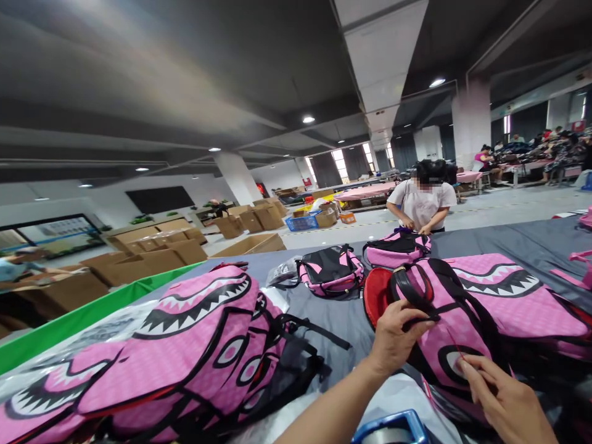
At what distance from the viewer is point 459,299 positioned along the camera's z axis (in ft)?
0.960

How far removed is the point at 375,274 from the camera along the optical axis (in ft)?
1.630

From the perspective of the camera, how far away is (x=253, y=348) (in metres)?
0.654

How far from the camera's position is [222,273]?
82.3cm

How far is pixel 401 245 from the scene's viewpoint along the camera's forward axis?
1105 mm

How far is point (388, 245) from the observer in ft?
3.778

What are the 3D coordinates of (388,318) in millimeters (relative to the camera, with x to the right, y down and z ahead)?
(158, 222, 303)

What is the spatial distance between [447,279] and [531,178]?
289.94 inches

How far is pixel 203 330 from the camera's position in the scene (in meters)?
0.593

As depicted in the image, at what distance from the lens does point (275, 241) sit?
2.815 metres

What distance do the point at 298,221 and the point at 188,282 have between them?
14.026 ft

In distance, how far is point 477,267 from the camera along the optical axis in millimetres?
674

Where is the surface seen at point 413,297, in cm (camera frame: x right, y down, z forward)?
(22.0, 19.2, 32.3)

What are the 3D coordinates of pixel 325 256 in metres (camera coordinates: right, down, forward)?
(0.202, 0.308, 1.276)
